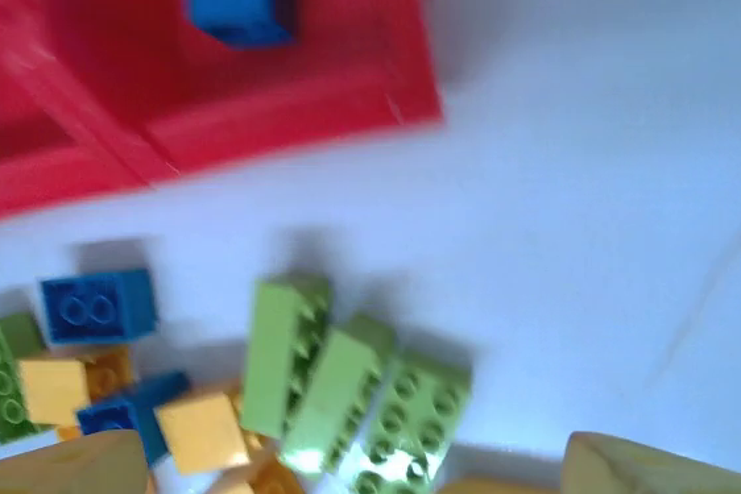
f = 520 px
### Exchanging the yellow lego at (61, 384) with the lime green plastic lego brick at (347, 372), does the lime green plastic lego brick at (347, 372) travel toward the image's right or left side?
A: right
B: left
B

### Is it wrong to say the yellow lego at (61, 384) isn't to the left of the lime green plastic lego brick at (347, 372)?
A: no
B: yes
B

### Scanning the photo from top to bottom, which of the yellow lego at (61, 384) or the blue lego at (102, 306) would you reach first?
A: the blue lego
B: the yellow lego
A

